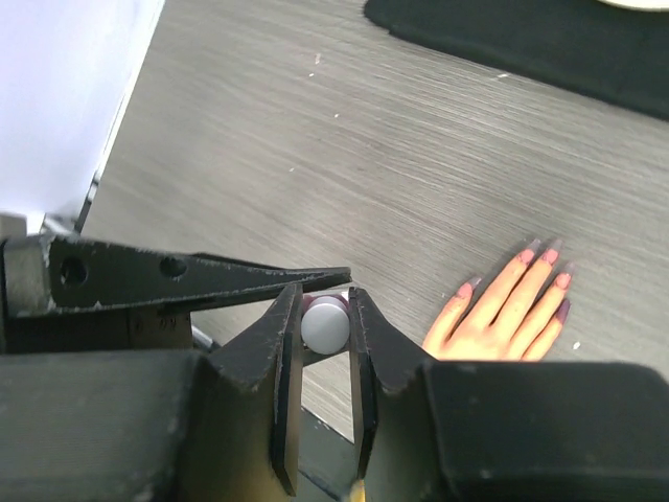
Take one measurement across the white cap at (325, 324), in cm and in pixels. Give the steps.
Actual size ≈ 1.8 cm
Edge pixels: (325, 296), (325, 354)
Size in pixels = 354 - 296 = 58 px
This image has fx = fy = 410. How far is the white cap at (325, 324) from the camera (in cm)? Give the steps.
Depth = focal length · actual size / size in pixels = 410 · 1.8 / 58 = 12.7 cm
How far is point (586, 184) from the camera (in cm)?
33.2
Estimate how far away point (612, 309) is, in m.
0.324
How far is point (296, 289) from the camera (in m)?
0.141
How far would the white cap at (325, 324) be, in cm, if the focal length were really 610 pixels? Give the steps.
Depth = focal length · actual size / size in pixels = 610 · 1.8 / 58 = 18.9 cm
